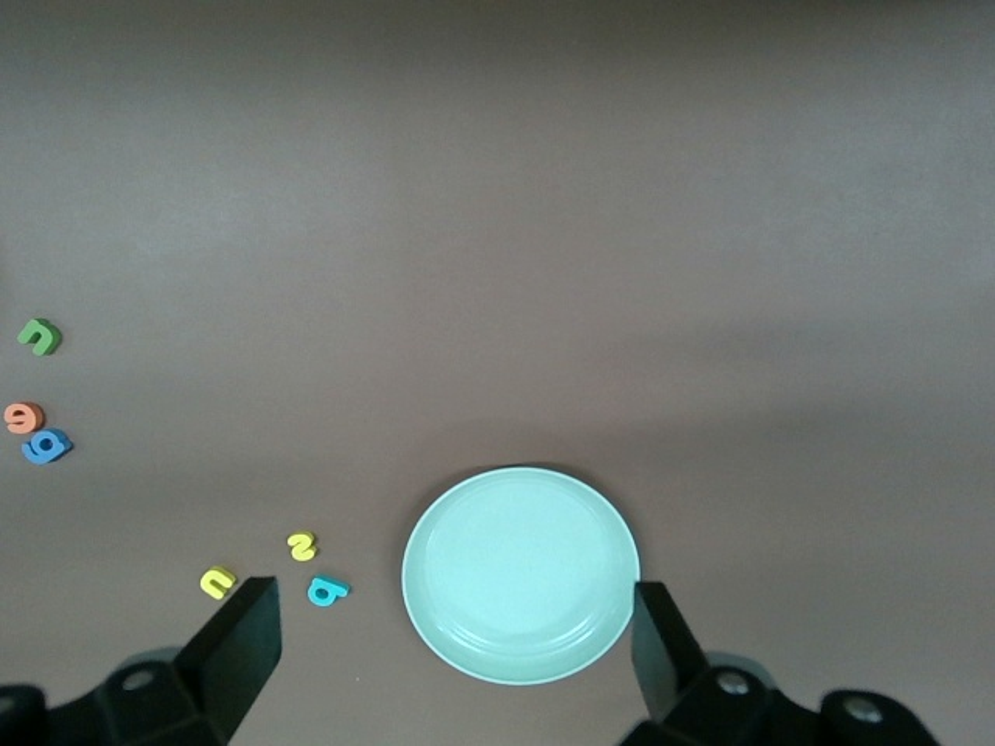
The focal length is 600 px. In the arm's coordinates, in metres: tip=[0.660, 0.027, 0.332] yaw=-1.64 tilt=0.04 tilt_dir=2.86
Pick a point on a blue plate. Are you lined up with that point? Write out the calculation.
Blue plate: pixel (520, 571)
Where the gripper would land: (487, 384)
Error right in the picture ≈ 0.025 m
Error up in the picture ≈ -0.164 m
Picture right, in the arm's axes = (cos(yaw), sin(yaw)) = (cos(-1.64), sin(-1.64)) = (-0.069, -0.998)
Picture up, in the arm's axes = (-sin(yaw), cos(yaw)) = (0.998, -0.069)
Move = error right * picture right + error up * picture up = 0.025 * (-0.069, -0.998) + (-0.164) * (0.998, -0.069) = (-0.165, -0.014) m
Target = tip + move = (0.660, 0.027) + (-0.165, -0.014) = (0.495, 0.013) m
Length of the move = sqrt((-0.165)^2 + (-0.014)^2) = 0.166 m
Lined up (within 0.02 m)? 0.166 >= 0.02, so no
